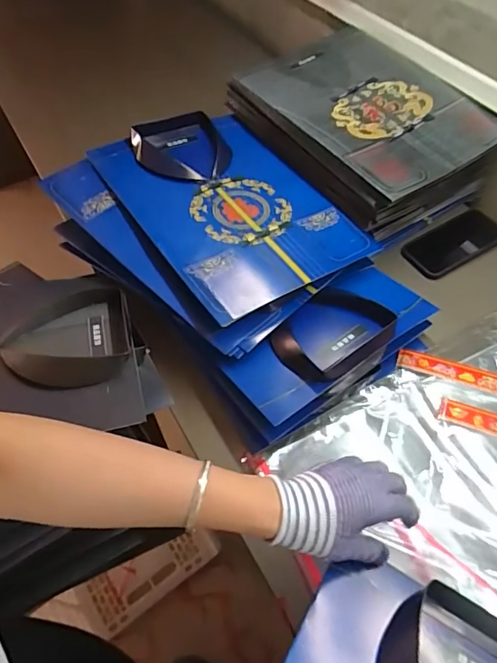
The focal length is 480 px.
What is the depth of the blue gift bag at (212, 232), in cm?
71.6
